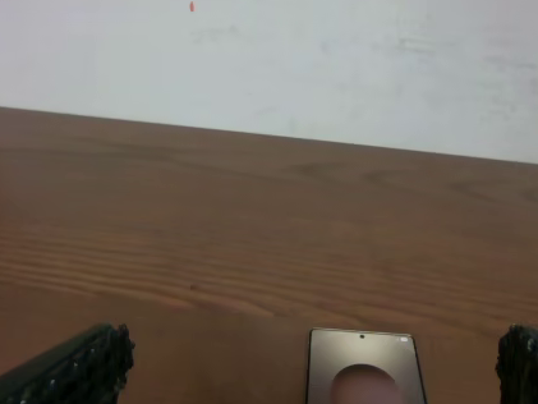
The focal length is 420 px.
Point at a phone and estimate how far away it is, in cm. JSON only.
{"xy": [366, 396], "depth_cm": 26.0}
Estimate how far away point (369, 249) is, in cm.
40.4
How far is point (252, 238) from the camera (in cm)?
40.0
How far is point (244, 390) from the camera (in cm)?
26.5
